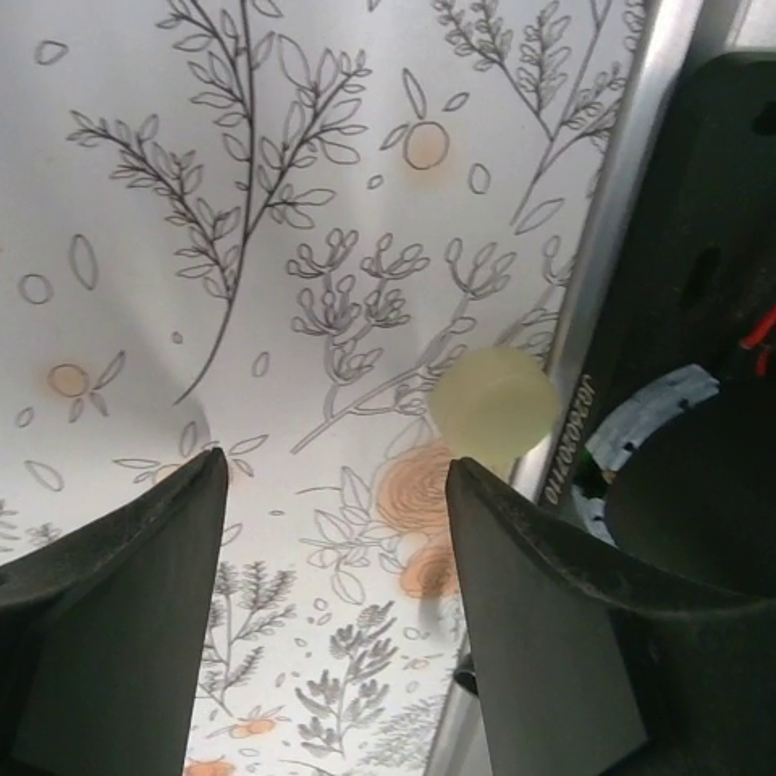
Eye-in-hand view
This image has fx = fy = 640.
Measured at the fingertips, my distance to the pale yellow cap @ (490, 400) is 0.04 metres.
